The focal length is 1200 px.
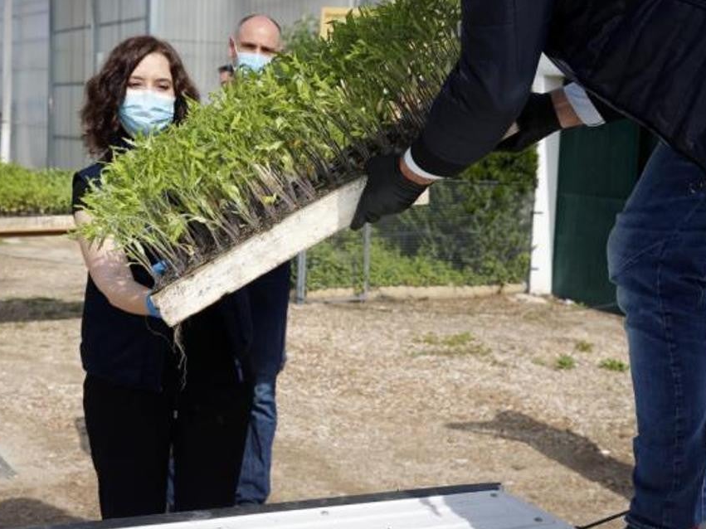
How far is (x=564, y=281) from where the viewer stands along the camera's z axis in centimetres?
1336

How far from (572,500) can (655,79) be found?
4486mm

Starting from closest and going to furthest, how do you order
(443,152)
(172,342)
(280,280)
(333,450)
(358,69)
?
(443,152)
(358,69)
(172,342)
(280,280)
(333,450)

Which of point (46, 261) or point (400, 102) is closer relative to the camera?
point (400, 102)

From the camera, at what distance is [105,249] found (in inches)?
140

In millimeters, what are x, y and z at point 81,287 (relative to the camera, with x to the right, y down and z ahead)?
(-3087, 259, 13515)

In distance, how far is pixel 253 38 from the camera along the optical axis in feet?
18.3

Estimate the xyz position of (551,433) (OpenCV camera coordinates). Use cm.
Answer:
(129, 110, 785)

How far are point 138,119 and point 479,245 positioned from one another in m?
9.59

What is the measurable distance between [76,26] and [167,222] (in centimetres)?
1593

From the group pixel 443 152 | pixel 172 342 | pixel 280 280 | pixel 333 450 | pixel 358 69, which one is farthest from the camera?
pixel 333 450

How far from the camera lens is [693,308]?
263 centimetres

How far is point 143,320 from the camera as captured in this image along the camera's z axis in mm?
3761

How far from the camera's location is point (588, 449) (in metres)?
7.48

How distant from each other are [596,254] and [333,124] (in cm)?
1011

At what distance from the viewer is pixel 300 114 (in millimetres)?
3026

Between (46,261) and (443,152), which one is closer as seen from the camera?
(443,152)

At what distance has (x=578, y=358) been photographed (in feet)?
34.0

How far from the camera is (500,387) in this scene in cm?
909

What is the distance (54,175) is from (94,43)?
523 cm

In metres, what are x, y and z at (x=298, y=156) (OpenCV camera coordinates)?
(-0.14, -0.28, 3.06)

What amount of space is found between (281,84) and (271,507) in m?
1.11

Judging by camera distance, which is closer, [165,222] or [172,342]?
[165,222]
